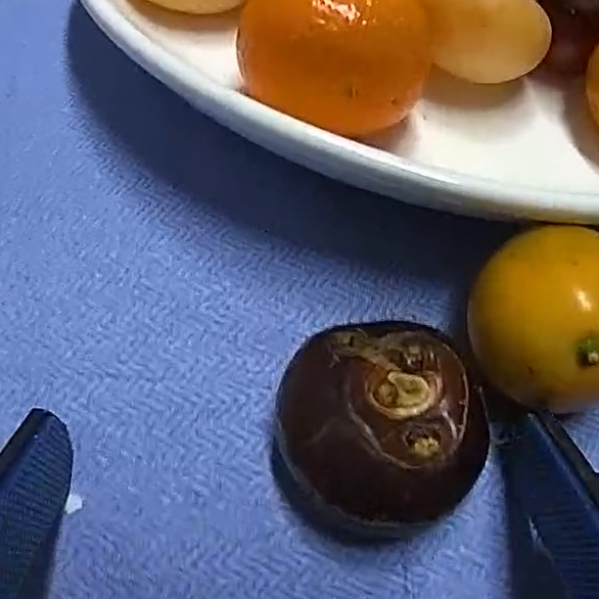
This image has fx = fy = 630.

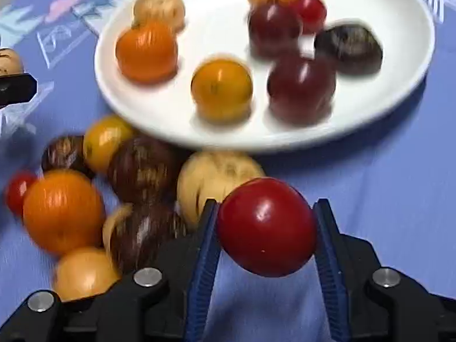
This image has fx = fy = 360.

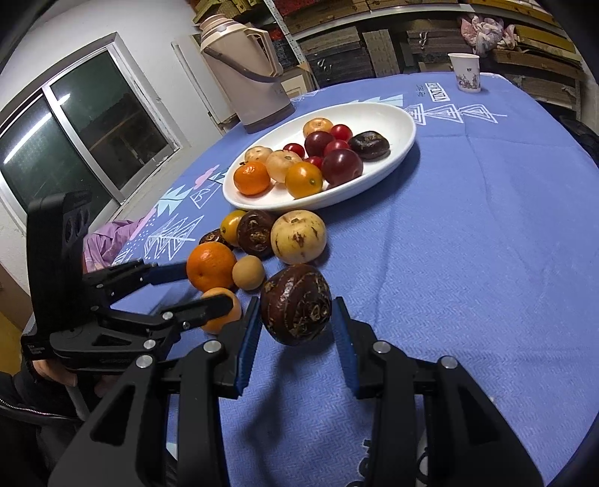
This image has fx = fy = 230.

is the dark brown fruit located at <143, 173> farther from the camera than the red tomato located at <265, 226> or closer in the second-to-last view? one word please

farther

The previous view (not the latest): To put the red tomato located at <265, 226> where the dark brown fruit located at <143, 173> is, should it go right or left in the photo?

left

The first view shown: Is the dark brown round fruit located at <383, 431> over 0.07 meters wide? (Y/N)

N

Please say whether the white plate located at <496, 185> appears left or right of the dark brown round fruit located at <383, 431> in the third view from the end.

right

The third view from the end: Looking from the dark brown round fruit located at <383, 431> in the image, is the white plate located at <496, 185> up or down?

up

